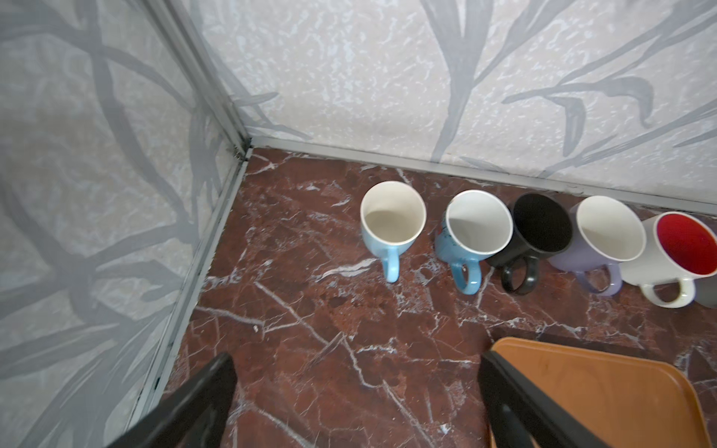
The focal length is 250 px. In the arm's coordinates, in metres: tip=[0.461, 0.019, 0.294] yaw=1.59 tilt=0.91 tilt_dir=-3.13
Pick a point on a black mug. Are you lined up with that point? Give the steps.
Black mug: at (541, 238)
Spot straight below the gripper: (352, 356)
Error right in the picture ≈ 0.272 m
Error up in the picture ≈ 0.139 m
Picture right, in the arm's axes = (cos(yaw), sin(yaw)) = (cos(1.59), sin(1.59)) = (-0.019, 1.000)
Picture up, in the arm's axes = (-sin(yaw), cos(yaw)) = (-1.000, -0.019)
Move = error right · picture right + error up · picture up = 0.272 · (-0.019, 1.000) + 0.139 · (-1.000, -0.019) = (-0.144, 0.269) m
New position = tip + move = (0.461, 0.019) + (-0.144, 0.269) = (0.317, 0.288) m
Length of the move = √((-0.144)² + 0.269²) = 0.305 m
Lined up (within 0.02 m)? 0.305 ≥ 0.02, so no
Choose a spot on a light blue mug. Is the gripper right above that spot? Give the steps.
Light blue mug: at (392, 204)
Spot straight below the gripper: (352, 356)
Error right in the picture ≈ 0.060 m
Error up in the picture ≈ 0.189 m
Picture right, in the arm's axes = (cos(yaw), sin(yaw)) = (cos(1.59), sin(1.59)) = (-0.019, 1.000)
Picture up, in the arm's axes = (-sin(yaw), cos(yaw)) = (-1.000, -0.019)
Move = error right · picture right + error up · picture up = 0.060 · (-0.019, 1.000) + 0.189 · (-1.000, -0.019) = (-0.190, 0.056) m
New position = tip + move = (0.461, 0.019) + (-0.190, 0.056) = (0.271, 0.075) m
Length of the move = √((-0.190)² + 0.056²) = 0.198 m
Lined up (within 0.02 m)? 0.198 ≥ 0.02, so no
